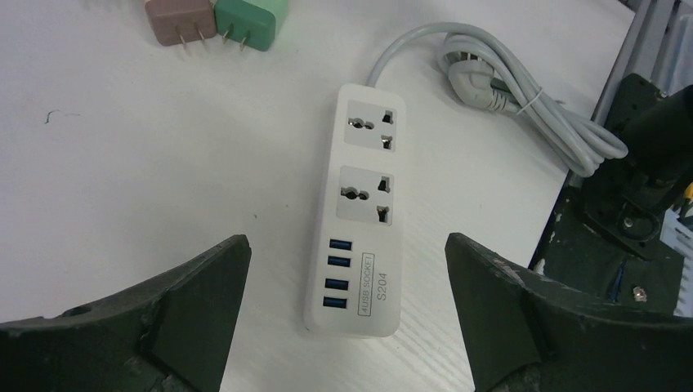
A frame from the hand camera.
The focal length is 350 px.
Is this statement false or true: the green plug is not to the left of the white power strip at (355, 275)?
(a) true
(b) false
b
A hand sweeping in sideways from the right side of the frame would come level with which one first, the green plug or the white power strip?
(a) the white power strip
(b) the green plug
a
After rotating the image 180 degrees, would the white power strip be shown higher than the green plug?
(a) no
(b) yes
b
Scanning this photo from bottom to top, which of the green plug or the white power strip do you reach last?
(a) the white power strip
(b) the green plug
b
